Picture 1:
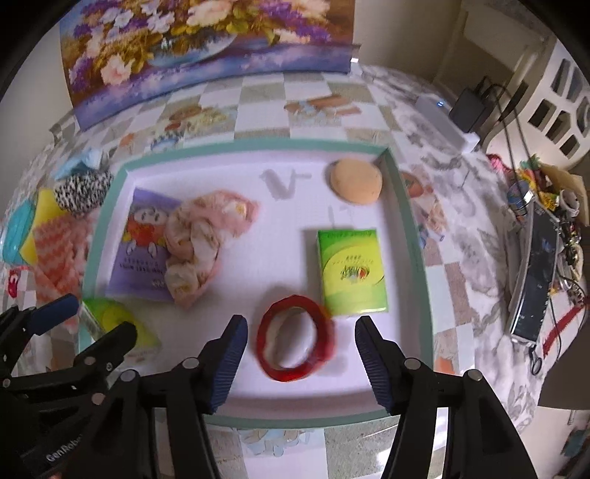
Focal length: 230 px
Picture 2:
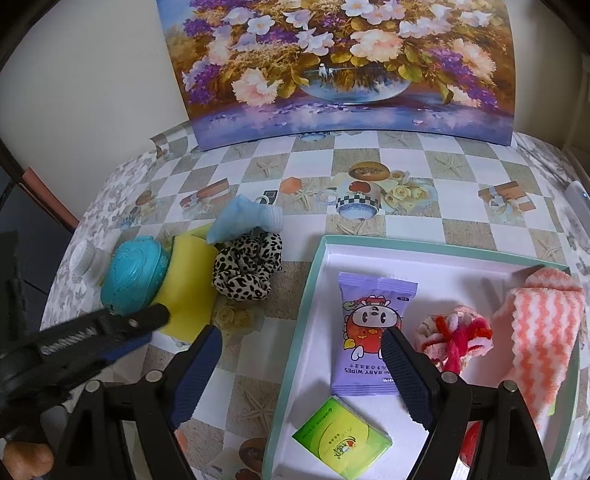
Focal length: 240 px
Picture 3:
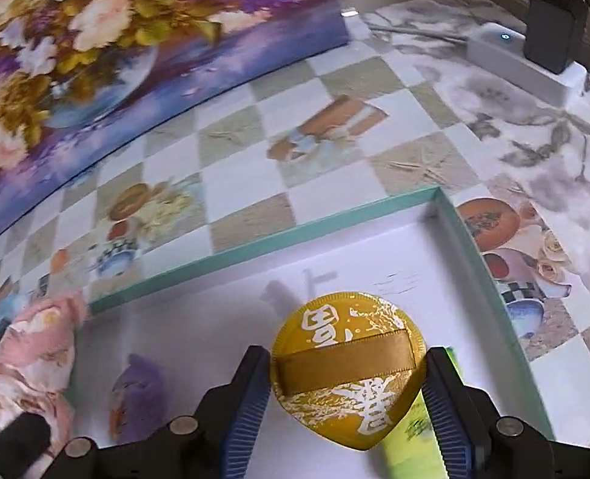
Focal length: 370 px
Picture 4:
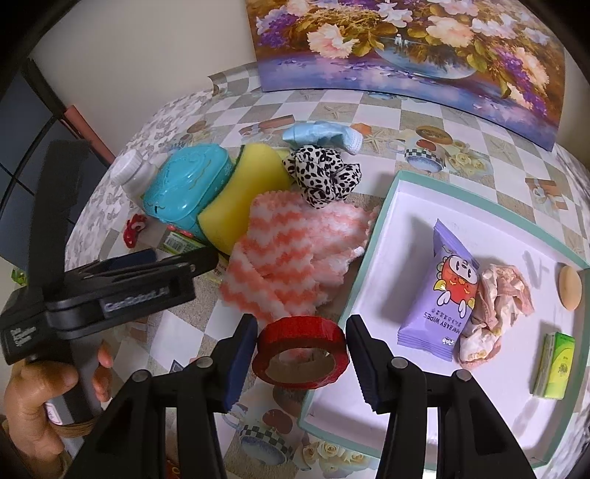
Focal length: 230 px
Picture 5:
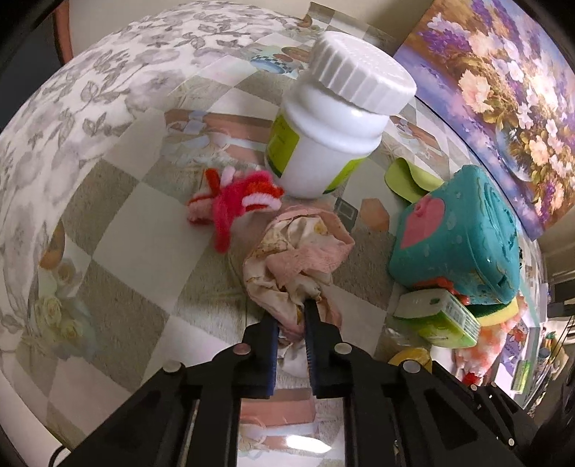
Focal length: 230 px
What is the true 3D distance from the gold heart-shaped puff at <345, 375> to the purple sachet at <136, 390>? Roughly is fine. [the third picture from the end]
Approx. 153mm

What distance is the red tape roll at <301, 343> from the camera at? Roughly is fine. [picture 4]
Approx. 103mm

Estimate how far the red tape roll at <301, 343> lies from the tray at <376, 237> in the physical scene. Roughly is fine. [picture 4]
Approx. 105mm

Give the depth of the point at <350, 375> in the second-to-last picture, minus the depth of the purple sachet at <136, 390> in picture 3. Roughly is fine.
-42mm

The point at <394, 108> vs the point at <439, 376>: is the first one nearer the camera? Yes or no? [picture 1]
No

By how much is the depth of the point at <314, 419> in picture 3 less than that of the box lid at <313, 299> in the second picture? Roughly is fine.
96mm

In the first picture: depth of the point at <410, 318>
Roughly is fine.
Approx. 164mm

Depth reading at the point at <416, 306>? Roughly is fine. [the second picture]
Approx. 184mm

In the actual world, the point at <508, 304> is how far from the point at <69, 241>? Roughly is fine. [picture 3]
Approx. 401mm

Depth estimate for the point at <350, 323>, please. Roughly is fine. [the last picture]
Approx. 136mm

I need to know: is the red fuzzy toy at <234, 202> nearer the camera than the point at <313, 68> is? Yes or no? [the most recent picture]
No

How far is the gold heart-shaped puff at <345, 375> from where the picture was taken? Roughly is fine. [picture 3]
Approx. 108mm

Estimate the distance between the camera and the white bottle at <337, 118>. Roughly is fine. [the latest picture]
Approx. 87mm

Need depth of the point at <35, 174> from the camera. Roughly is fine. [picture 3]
Approx. 394mm

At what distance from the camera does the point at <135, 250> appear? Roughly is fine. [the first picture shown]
Approx. 147mm

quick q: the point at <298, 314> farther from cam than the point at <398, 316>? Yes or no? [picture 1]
No

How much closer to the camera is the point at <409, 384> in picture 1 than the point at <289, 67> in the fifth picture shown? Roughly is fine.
147mm

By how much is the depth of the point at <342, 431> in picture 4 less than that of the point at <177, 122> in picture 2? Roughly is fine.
360mm

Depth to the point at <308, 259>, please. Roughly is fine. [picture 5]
Approx. 117mm

